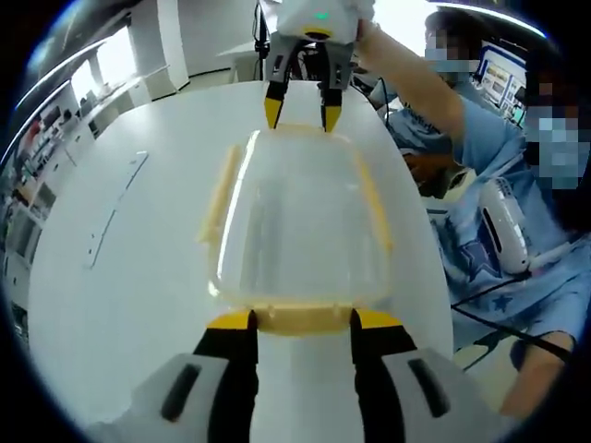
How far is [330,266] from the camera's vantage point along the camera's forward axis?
188mm

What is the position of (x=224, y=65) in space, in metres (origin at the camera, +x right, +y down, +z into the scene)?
(-1.842, -3.774, 3.361)

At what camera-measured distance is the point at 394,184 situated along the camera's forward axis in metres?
0.296

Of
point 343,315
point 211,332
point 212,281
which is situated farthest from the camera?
point 212,281

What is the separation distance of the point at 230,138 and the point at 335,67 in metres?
0.259

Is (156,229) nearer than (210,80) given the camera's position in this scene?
Yes

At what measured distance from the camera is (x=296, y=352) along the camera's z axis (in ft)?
0.535

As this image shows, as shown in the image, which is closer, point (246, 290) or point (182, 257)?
point (246, 290)

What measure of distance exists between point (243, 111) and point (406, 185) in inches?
16.35

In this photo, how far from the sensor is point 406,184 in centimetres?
29.9

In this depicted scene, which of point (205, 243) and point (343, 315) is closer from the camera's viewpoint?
point (343, 315)

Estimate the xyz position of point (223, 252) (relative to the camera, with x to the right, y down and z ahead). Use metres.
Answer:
(-0.081, 0.033, 0.192)

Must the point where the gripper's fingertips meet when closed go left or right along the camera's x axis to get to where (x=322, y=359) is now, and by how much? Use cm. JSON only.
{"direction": "right", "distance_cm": 2.5}

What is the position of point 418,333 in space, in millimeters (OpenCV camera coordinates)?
(137, 132, 168)

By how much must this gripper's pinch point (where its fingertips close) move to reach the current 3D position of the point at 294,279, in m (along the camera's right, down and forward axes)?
(-0.004, 0.005, 0.055)

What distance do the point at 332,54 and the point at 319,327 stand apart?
0.255m

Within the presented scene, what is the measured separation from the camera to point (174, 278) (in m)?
0.197

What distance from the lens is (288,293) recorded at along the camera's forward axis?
17.1 cm

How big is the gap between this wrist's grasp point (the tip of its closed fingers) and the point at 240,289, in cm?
7.3

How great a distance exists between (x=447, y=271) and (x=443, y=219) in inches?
4.87

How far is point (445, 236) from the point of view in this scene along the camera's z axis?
32.8 centimetres

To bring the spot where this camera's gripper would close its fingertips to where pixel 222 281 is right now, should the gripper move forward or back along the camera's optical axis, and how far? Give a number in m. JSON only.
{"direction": "forward", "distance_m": 0.053}

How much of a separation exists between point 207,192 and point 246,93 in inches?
16.87

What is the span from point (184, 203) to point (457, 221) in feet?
1.607

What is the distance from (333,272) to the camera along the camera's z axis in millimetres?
185

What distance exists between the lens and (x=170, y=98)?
1.866 ft

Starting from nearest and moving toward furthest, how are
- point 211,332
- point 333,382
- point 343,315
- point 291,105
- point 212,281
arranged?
point 211,332, point 343,315, point 333,382, point 212,281, point 291,105
